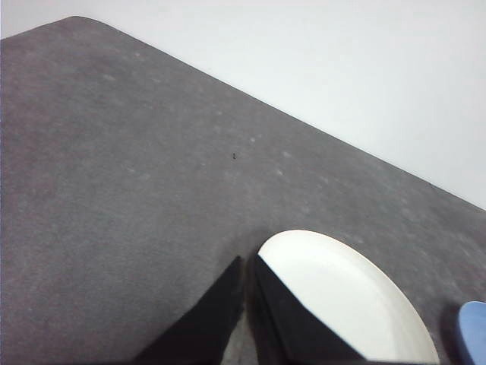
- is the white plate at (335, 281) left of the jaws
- No.
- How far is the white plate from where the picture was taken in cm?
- 38.3 cm.
